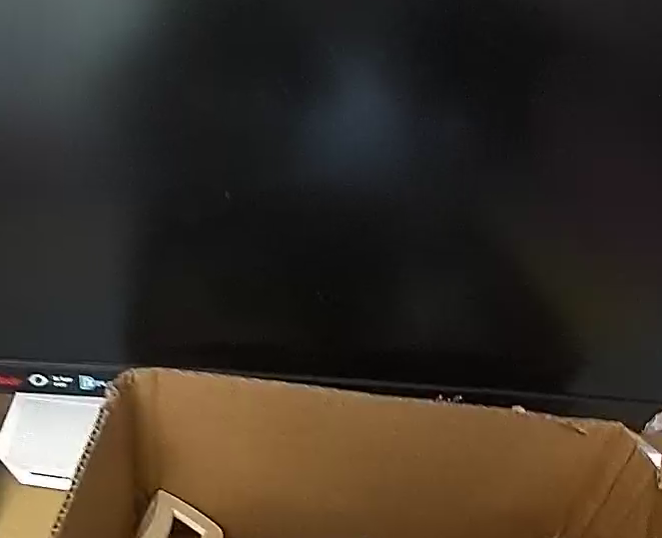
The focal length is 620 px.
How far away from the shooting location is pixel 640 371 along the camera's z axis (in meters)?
0.284

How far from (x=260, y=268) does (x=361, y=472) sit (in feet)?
0.333

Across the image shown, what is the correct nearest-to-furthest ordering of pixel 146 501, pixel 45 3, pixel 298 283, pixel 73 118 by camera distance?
pixel 45 3 → pixel 73 118 → pixel 298 283 → pixel 146 501

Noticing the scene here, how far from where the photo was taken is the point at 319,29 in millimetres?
192

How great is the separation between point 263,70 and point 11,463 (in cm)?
24.4

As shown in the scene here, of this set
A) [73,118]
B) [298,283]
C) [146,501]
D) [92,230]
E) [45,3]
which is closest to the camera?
[45,3]

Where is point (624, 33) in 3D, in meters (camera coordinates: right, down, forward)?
(0.114, -0.092, 0.203)

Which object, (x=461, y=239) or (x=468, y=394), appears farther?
(x=468, y=394)

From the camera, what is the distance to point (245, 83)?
7.75 inches

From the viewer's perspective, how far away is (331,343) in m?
0.250

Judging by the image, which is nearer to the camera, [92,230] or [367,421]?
[92,230]

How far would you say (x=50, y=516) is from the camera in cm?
27.9

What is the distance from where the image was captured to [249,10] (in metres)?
0.185

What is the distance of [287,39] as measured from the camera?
19.2 cm

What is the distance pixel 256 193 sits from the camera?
216mm

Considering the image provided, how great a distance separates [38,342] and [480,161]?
187mm

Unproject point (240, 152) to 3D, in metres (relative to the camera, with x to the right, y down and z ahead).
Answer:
(-0.029, -0.040, 0.208)

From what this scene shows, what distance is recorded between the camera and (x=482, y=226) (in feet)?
0.771

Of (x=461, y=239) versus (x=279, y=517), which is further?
(x=279, y=517)

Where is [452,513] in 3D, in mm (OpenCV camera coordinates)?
(62, 112, 275)

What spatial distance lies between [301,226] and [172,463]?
0.392ft

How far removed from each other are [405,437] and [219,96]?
0.505ft

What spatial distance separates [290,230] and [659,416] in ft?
0.749
